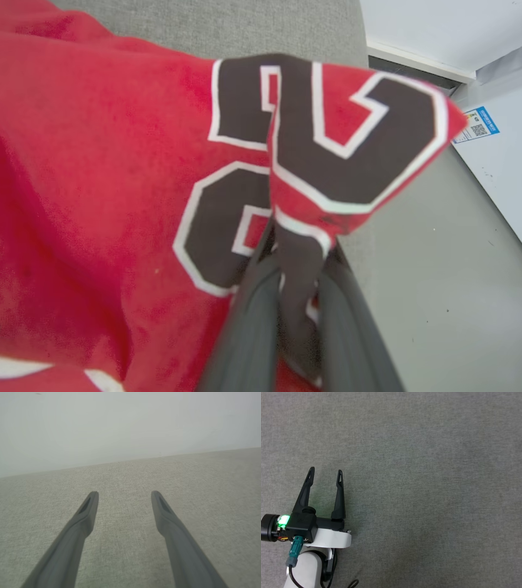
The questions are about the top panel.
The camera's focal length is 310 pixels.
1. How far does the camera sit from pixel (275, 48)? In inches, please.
8
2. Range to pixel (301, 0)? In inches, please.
9
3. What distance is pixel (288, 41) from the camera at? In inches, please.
8
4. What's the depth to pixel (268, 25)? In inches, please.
8
